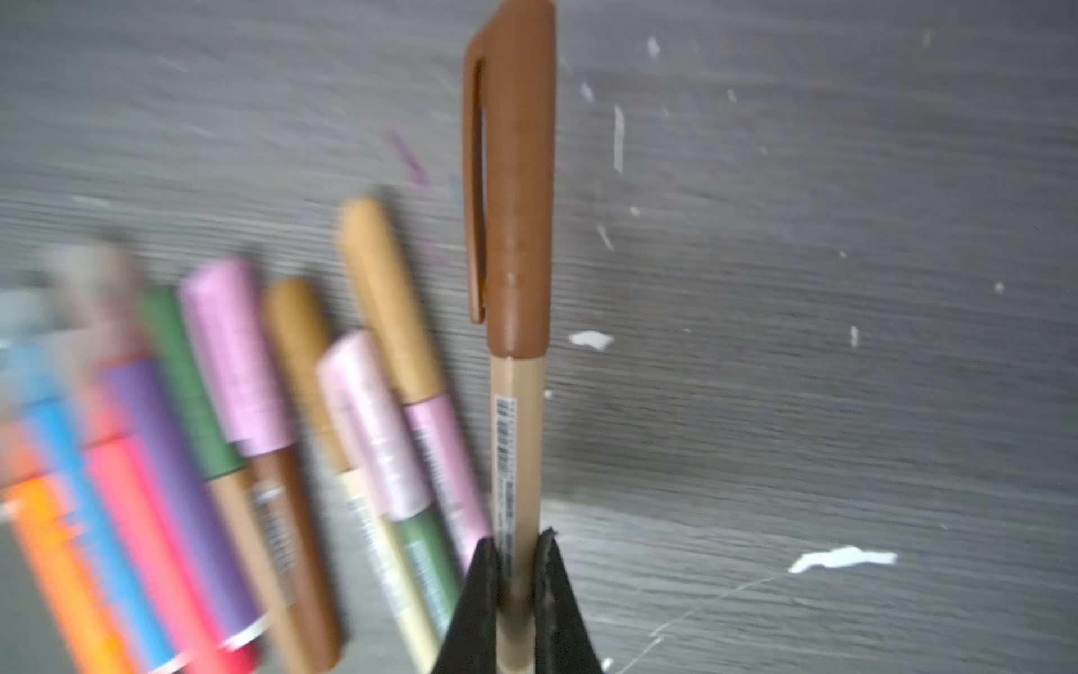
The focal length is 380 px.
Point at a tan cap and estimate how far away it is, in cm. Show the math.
Location: (368, 246)
Opposite edges: (362, 309), (414, 290)
Span in pixels = √((414 - 362)² + (309 - 290)²) = 55 px
Physical span ≈ 1.6 cm
Distance = focal length · physical span / span in pixels = 380 · 1.6 / 55 = 11.1 cm
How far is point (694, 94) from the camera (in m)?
0.11
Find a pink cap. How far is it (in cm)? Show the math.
Location: (219, 293)
Opposite edges: (199, 368), (268, 350)
Span in pixels = √((268 - 199)² + (368 - 350)²) = 71 px
Physical span ≈ 2.2 cm
Distance = focal length · physical span / span in pixels = 380 · 2.2 / 71 = 11.8 cm
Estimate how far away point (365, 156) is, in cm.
11.6
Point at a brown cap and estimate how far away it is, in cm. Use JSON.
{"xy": [511, 62], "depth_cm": 6.2}
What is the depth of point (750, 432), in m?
0.12
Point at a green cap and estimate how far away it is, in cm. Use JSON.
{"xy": [219, 457], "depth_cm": 12.2}
